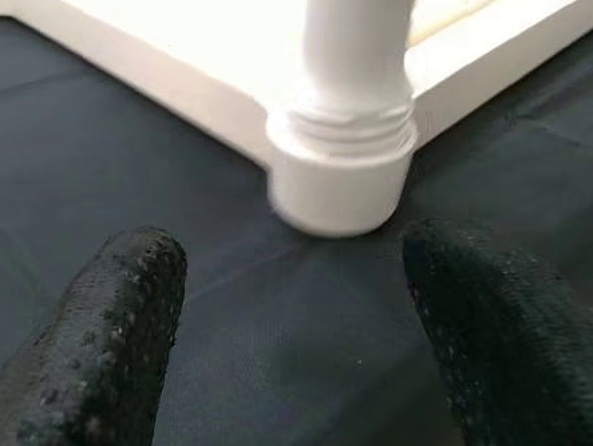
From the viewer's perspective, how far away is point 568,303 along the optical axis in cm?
7.0

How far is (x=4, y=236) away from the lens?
20.2cm

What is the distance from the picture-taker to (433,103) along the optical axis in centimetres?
24.3

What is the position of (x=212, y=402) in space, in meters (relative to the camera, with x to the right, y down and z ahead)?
(-0.025, 0.052, 0.158)

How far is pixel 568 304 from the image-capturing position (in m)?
0.07

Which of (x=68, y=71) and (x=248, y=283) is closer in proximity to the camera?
(x=248, y=283)

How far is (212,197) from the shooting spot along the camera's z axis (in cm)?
22.8

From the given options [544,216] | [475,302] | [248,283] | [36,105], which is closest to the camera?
[475,302]

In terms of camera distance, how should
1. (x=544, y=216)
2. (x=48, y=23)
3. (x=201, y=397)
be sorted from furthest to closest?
(x=48, y=23)
(x=544, y=216)
(x=201, y=397)

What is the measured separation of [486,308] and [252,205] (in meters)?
0.16

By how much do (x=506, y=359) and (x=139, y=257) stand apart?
53 mm

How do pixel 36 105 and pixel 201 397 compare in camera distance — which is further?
pixel 36 105

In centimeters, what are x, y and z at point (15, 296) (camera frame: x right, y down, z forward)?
(-9.7, 2.6, 18.1)

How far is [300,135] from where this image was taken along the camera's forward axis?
19.4 centimetres

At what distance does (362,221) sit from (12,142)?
0.17m

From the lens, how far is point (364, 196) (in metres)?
0.20

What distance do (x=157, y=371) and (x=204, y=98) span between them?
7.73 inches

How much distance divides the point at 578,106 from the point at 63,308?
1.015ft

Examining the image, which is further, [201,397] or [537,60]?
[537,60]

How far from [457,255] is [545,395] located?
1.03 inches

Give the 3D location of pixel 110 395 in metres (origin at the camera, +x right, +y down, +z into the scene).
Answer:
(-0.021, 0.019, 0.060)

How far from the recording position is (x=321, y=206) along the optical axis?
20.5 cm

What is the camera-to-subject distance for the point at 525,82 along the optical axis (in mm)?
320
